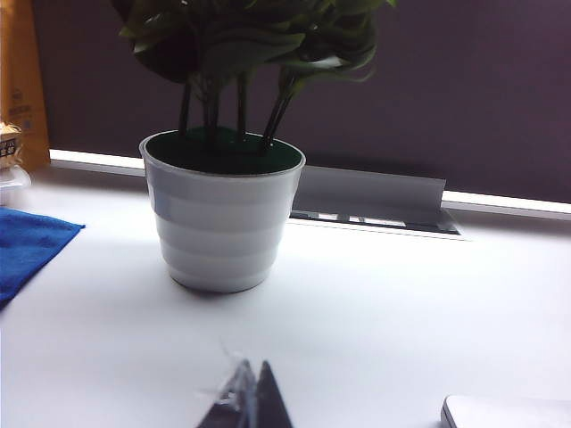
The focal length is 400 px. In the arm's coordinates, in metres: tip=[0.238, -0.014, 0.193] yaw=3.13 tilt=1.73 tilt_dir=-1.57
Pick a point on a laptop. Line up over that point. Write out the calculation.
Laptop: at (508, 411)
Going straight down, the gripper lands: below the image
Gap right in the image ≈ 0.174 m
Gap up in the image ≈ 0.148 m
Image right, in the arm's axes = (cos(yaw), sin(yaw)) = (cos(3.13), sin(3.13)) = (-1.000, 0.012)
Image up, in the arm's axes = (-sin(yaw), cos(yaw)) = (-0.012, -1.000)
Move = gap right × image right + gap up × image up = 0.174 × (-1.000, 0.012) + 0.148 × (-0.012, -1.000) = (-0.176, -0.146) m
Target = tip + move = (0.238, -0.014) + (-0.176, -0.146) = (0.062, -0.160) m
Distance to move = √((-0.176)² + (-0.146)²) = 0.229 m
Lined up already (within 0.02 m)? 0.229 ≥ 0.02, so no
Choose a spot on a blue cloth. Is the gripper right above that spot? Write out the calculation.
Blue cloth: at (31, 245)
Going straight down, the gripper lands: below the image
Gap right in the image ≈ -0.270 m
Gap up in the image ≈ 0.331 m
Image right, in the arm's axes = (cos(yaw), sin(yaw)) = (cos(3.13), sin(3.13)) = (-1.000, 0.012)
Image up, in the arm's axes = (-sin(yaw), cos(yaw)) = (-0.012, -1.000)
Move = gap right × image right + gap up × image up = -0.270 × (-1.000, 0.012) + 0.331 × (-0.012, -1.000) = (0.266, -0.334) m
Target = tip + move = (0.238, -0.014) + (0.266, -0.334) = (0.504, -0.348) m
Distance to move = √(0.266² + (-0.334)²) = 0.427 m
Lined up (within 0.02 m)? 0.427 ≥ 0.02, so no
